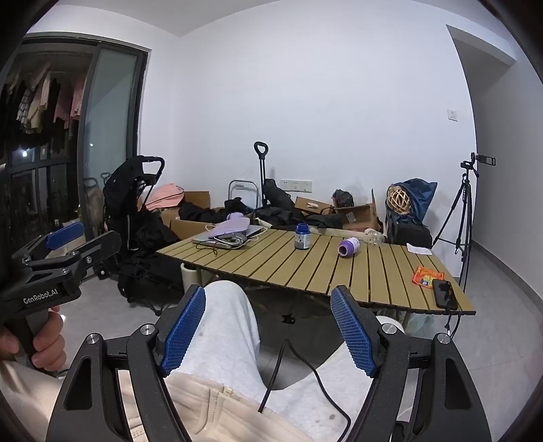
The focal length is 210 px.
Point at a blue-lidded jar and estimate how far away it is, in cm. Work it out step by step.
Pixel: (302, 237)
Edges: (302, 249), (303, 222)
Apparent size = √((303 - 302)² + (249 - 222)²) = 27 px
Physical size ≈ 10.7 cm
Depth = focal length · physical size / apparent size = 210 · 10.7 / 27 = 83.2 cm
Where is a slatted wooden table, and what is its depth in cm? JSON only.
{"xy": [339, 272], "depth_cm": 64.1}
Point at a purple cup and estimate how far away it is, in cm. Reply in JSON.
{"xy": [349, 245], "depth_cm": 73.0}
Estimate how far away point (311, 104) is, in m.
1.361
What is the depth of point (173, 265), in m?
1.142
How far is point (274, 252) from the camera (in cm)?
81.3
